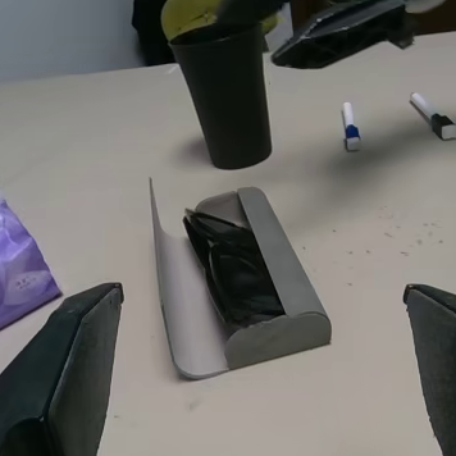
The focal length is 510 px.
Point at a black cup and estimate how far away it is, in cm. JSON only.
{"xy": [218, 57], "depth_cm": 40.0}
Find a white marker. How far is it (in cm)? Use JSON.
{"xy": [351, 133], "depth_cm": 45.4}
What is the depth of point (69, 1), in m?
2.04
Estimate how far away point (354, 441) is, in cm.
21.7
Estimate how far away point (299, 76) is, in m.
0.67
